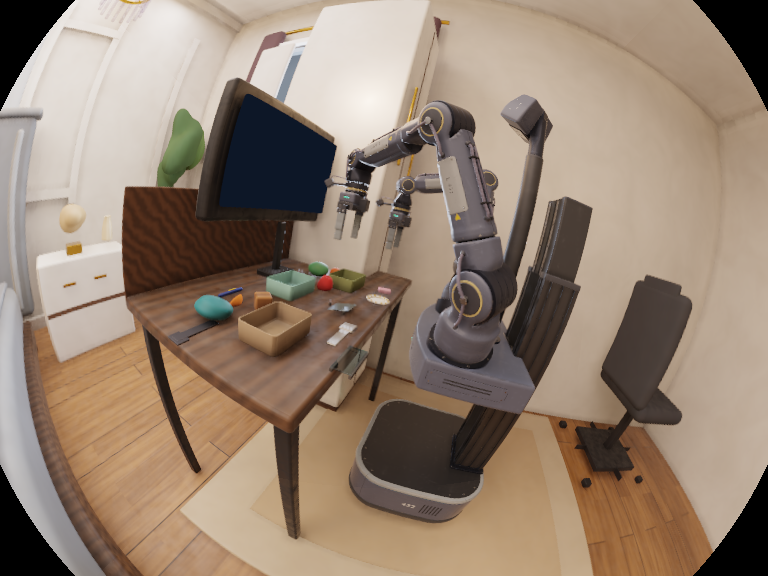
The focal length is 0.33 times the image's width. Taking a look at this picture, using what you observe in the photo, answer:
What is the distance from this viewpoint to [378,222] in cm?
101.9

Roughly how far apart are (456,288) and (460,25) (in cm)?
196.1

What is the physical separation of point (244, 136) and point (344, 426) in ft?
4.113

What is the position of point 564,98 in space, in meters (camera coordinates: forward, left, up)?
(1.004, -1.148, 1.205)

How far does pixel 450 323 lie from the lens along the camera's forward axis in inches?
19.36

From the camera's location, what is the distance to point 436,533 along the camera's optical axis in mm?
628

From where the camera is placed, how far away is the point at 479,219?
1.355 ft

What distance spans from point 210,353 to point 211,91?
288.8 cm

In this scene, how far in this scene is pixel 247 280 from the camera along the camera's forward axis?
0.716 m

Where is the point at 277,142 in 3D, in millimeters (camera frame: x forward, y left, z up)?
(609, 308, 421)

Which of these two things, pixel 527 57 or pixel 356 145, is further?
pixel 527 57

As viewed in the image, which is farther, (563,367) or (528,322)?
(563,367)

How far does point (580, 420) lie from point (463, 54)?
2787 millimetres

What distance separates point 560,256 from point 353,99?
976 millimetres

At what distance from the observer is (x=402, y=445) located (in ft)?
2.652

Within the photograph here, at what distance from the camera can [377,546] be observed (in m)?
0.556

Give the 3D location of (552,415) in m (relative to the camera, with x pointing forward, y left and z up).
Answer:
(1.458, -1.271, -0.962)

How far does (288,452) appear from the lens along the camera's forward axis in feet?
1.169

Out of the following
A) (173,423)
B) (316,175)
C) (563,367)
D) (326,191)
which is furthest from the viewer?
(563,367)

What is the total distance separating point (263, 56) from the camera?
1.280m

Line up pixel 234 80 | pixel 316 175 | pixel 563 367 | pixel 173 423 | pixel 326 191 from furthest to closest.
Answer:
pixel 563 367, pixel 326 191, pixel 316 175, pixel 173 423, pixel 234 80

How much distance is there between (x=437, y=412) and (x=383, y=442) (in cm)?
32.3

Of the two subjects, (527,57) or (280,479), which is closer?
(280,479)
